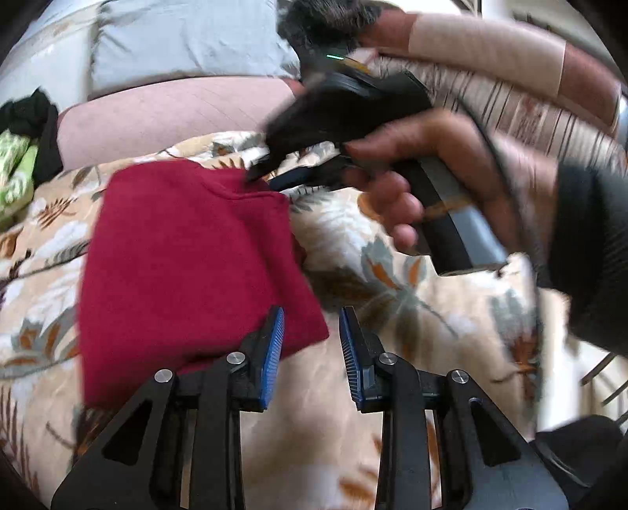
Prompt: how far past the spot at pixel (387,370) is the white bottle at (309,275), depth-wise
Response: White bottle not found.

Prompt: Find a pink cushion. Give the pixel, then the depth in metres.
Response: (157,117), 0.384 meters

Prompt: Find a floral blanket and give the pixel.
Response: (393,294)

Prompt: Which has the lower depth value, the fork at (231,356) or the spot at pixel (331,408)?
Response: Not in frame.

